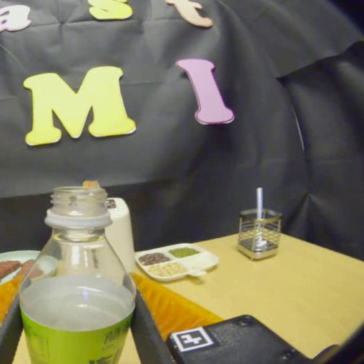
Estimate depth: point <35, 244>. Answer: Point <35, 244> has a depth from the camera of 519 millimetres.
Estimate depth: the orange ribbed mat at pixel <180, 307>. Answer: The orange ribbed mat at pixel <180, 307> has a depth from the camera of 103 millimetres.
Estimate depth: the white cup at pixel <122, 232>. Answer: The white cup at pixel <122, 232> has a depth from the camera of 329 millimetres.
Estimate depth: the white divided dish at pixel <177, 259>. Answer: The white divided dish at pixel <177, 259> has a depth from the camera of 470 millimetres.
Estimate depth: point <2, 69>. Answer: Point <2, 69> has a depth from the camera of 506 millimetres.
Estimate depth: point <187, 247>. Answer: Point <187, 247> has a depth from the camera of 554 millimetres.
